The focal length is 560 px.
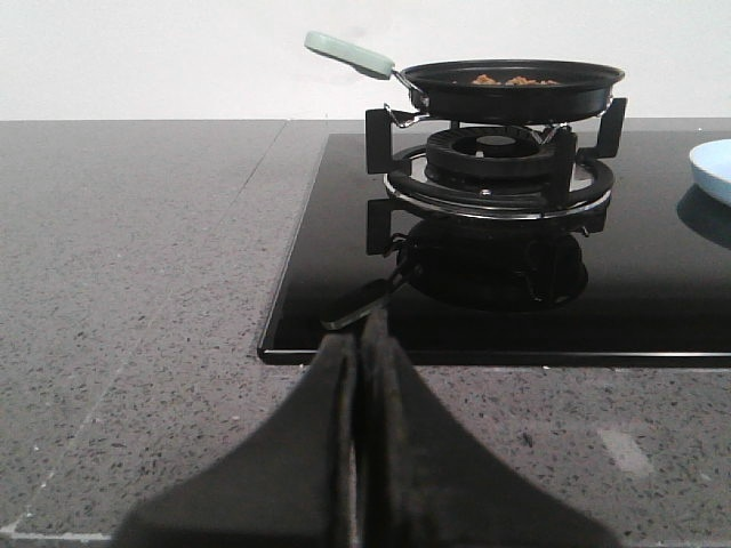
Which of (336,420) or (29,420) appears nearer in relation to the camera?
(336,420)

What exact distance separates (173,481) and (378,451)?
133 millimetres

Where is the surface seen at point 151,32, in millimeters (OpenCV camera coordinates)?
(-256, -257, 671)

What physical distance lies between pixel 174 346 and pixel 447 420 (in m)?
0.206

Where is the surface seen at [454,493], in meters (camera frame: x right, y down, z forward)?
(0.010, 0.028, 0.063)

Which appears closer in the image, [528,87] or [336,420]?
[336,420]

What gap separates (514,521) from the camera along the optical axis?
0.058m

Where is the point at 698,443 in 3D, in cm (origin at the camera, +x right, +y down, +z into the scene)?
(12.0, 7.0, 20.4)

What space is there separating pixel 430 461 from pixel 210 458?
152mm

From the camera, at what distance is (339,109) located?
70.9 centimetres

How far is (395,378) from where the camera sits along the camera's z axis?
9.8cm

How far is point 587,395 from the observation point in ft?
0.748

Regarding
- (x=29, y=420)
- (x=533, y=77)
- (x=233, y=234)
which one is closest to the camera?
(x=29, y=420)

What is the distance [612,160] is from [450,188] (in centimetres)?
19.3

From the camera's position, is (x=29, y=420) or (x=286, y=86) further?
(x=286, y=86)

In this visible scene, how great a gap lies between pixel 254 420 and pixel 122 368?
0.073 metres

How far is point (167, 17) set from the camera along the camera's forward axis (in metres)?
0.664

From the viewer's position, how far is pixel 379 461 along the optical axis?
0.085 metres

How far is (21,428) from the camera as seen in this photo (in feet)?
0.709

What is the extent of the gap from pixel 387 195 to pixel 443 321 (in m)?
0.184

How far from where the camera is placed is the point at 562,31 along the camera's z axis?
0.665 metres

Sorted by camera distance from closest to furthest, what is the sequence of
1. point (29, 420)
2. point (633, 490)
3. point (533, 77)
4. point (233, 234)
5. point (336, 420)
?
point (336, 420) < point (633, 490) < point (29, 420) < point (233, 234) < point (533, 77)

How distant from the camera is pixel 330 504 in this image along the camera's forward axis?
0.060 m
